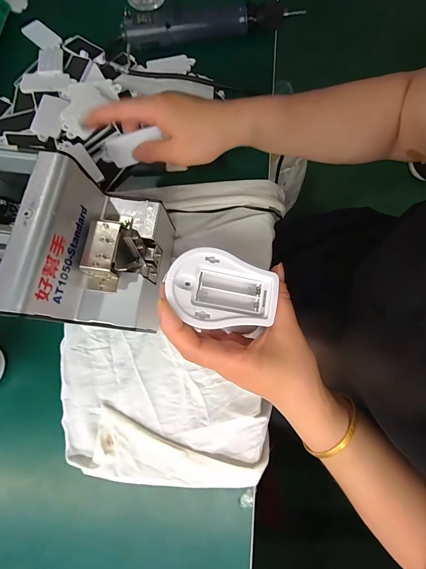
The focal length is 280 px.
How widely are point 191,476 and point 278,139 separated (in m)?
0.362

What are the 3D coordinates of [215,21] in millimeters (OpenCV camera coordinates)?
(5, -375, 378)

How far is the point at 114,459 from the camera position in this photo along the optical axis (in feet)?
1.023

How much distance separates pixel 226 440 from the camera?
30.9cm

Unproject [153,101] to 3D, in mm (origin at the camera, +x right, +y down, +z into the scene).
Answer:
(-54, -171, 258)

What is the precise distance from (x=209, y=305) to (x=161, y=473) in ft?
0.641

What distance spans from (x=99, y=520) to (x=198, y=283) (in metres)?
0.490

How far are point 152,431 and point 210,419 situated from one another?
6.3 centimetres

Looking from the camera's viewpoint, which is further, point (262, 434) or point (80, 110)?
point (80, 110)

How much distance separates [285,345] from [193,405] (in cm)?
14.3

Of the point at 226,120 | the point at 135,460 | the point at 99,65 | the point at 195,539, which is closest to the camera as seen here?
the point at 226,120

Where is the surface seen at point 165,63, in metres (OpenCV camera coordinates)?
(-0.067, -0.320, 0.394)

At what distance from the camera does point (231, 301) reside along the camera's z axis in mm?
242

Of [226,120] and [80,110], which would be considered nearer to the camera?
[226,120]

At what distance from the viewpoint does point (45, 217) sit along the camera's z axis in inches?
8.55

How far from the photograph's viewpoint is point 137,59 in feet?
1.309

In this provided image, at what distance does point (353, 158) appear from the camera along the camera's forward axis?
32.4cm

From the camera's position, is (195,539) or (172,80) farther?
(195,539)

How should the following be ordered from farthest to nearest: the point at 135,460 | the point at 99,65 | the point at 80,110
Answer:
the point at 99,65 > the point at 80,110 > the point at 135,460

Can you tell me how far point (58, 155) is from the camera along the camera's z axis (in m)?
0.223

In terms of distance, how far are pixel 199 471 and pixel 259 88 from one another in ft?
1.694

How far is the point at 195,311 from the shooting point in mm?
221

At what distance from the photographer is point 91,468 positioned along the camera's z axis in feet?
1.004
